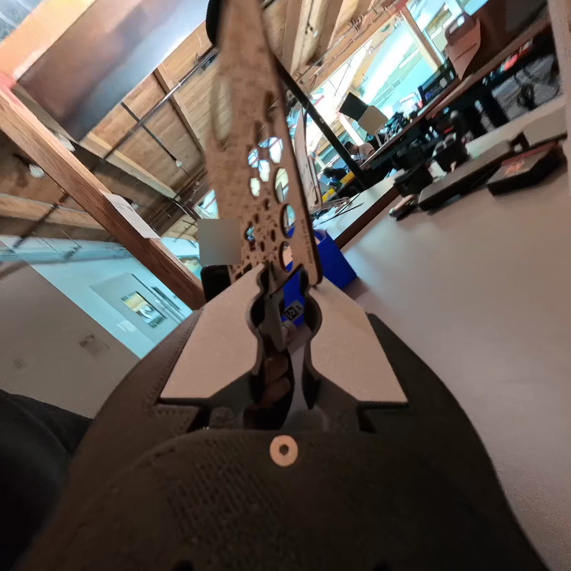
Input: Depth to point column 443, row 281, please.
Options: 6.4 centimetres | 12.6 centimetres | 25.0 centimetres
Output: 25.0 centimetres
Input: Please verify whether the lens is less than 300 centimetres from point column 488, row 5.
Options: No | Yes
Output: Yes
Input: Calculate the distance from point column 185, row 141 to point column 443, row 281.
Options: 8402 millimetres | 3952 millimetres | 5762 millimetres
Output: 5762 millimetres
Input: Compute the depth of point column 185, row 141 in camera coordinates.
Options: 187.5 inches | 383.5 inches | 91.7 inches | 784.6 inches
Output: 187.5 inches
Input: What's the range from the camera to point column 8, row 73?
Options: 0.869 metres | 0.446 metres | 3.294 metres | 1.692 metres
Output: 1.692 metres
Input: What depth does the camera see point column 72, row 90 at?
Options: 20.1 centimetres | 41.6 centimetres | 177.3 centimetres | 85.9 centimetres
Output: 177.3 centimetres
